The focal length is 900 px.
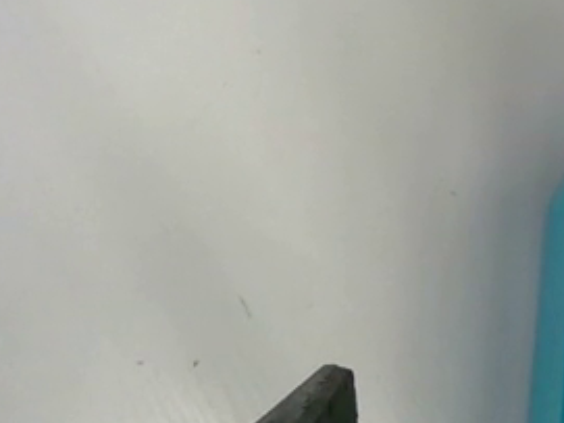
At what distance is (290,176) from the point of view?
0.32 m

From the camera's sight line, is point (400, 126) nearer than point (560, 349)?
No

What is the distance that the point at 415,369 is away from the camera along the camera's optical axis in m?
0.30

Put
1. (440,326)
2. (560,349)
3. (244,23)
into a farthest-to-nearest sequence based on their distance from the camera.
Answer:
(244,23)
(440,326)
(560,349)

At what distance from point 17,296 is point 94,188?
0.142ft

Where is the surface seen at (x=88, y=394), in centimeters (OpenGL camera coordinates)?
(-6.1, -6.1, -31.5)

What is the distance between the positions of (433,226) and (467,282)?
0.02 m

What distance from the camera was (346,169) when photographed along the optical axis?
315 millimetres

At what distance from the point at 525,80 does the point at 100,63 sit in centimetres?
14.5

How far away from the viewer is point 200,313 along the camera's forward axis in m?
0.31

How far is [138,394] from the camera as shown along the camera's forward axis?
313 millimetres

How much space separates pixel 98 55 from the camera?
0.33 metres

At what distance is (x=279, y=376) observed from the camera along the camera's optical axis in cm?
30.9

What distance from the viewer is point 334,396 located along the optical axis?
0.13 meters

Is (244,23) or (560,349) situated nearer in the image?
(560,349)

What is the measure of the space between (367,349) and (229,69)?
0.11 metres

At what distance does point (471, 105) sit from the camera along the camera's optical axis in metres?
0.31

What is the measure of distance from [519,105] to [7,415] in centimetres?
20.0

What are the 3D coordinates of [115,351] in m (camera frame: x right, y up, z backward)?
(-0.053, -0.047, -0.316)

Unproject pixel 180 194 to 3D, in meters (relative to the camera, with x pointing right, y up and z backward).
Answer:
(-0.032, 0.005, -0.320)

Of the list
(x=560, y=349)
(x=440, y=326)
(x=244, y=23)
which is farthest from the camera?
(x=244, y=23)

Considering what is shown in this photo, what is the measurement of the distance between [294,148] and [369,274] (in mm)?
50
